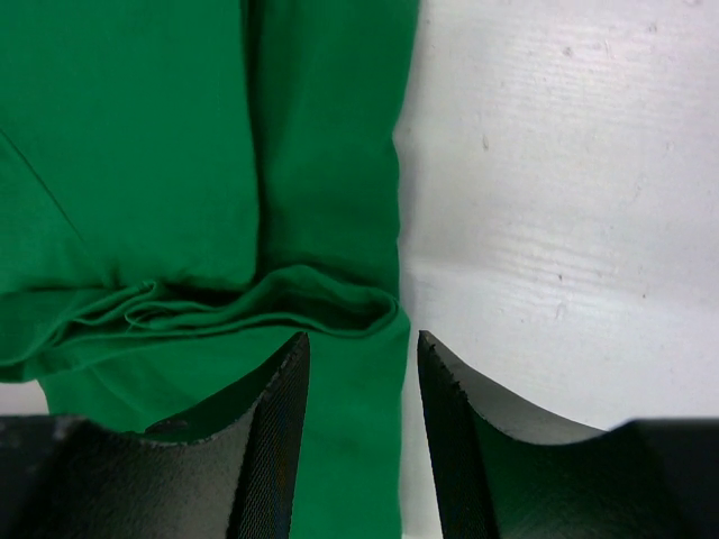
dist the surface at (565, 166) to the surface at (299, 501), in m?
Approximately 0.213 metres.
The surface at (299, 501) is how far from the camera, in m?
The camera is 0.241 metres from the surface at (299, 501).
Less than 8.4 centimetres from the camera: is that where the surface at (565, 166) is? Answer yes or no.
no
